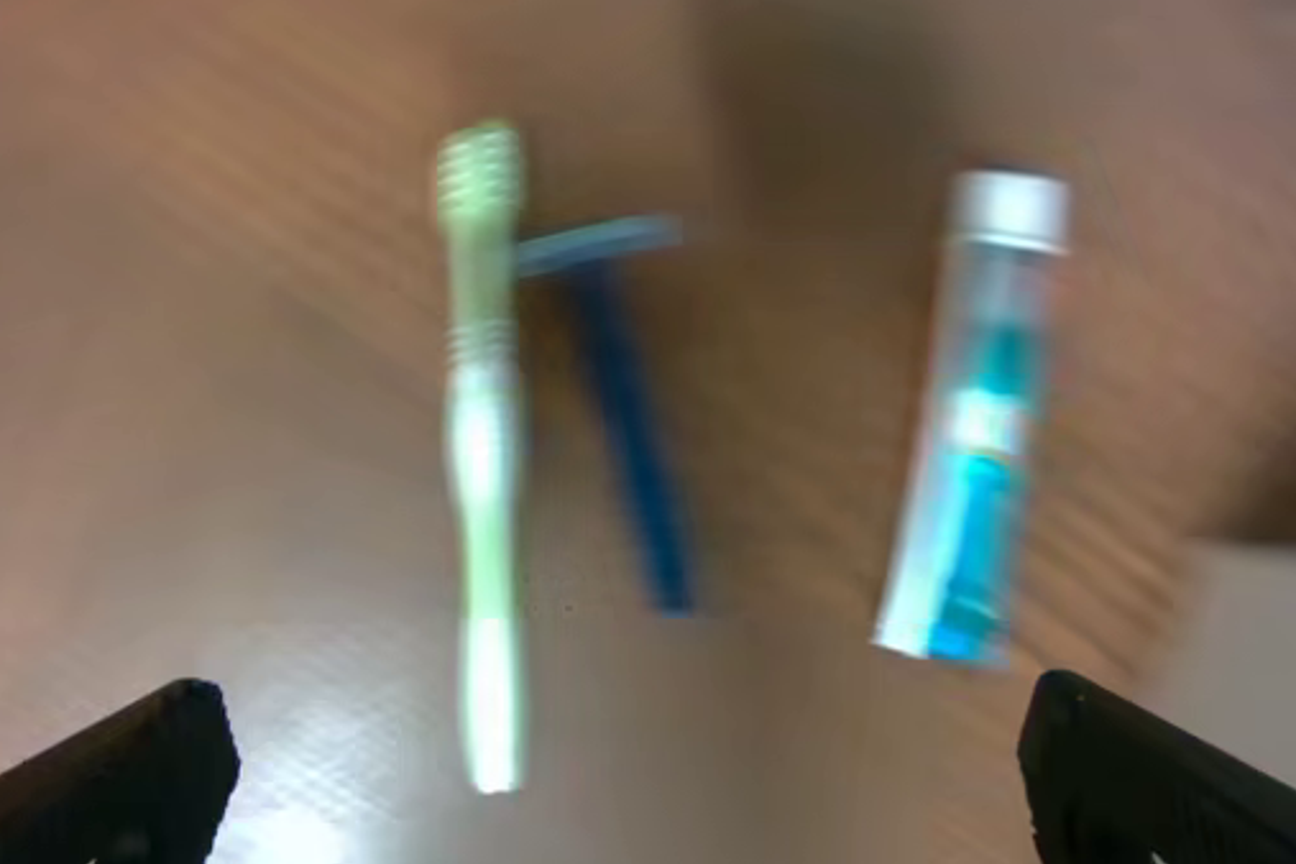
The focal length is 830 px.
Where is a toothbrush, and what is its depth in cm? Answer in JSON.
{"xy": [479, 167], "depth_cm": 24.9}
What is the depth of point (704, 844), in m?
0.242
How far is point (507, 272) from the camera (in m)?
0.249
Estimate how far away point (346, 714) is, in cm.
23.5
